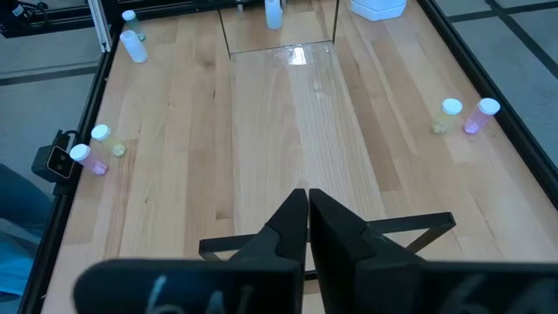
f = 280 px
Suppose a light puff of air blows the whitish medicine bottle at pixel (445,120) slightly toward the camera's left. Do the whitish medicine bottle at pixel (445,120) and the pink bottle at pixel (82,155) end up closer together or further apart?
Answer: Closer together
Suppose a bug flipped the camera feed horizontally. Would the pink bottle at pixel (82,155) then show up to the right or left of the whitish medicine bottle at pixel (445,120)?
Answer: Right
